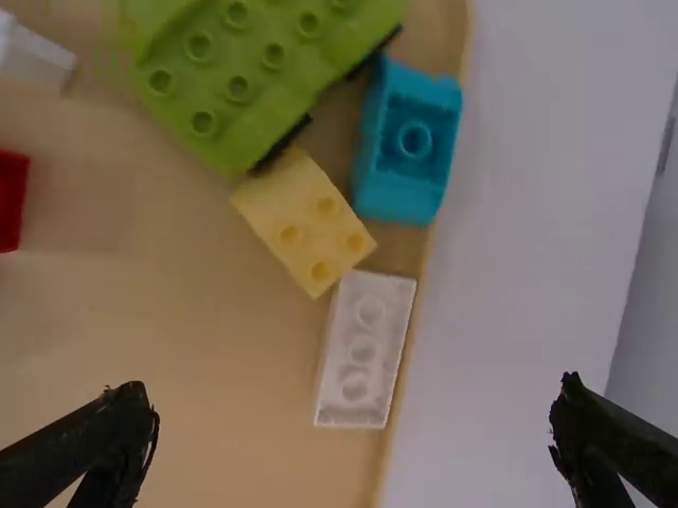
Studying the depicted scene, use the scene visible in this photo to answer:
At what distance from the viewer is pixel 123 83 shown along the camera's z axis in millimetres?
142

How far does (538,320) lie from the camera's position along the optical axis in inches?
8.33

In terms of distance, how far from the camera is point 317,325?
0.173 m

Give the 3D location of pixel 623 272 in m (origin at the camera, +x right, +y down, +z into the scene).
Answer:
(0.152, 0.008, 0.226)

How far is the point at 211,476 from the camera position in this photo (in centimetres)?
16.7

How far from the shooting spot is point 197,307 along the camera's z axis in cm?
15.8

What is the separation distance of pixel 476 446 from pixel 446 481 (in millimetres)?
23

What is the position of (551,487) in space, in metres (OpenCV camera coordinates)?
(0.114, 0.128, 0.229)

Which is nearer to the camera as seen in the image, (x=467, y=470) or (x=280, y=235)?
(x=280, y=235)

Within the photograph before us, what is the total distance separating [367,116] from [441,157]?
3.2 centimetres

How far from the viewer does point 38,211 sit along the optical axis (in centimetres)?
13.9

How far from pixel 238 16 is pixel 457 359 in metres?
0.168

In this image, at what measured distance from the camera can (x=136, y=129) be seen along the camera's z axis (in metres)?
0.145

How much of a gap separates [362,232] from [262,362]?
0.067 m

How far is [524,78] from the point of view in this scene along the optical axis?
0.631 ft

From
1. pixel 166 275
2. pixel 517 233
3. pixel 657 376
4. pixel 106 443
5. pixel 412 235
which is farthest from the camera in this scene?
pixel 657 376

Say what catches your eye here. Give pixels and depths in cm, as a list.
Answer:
- yellow block (303, 222): 14.5 cm
- studded green block (229, 79): 13.0 cm
- slim white block (364, 350): 16.9 cm
- teal block (407, 144): 15.5 cm

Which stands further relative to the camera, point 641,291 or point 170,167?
point 641,291
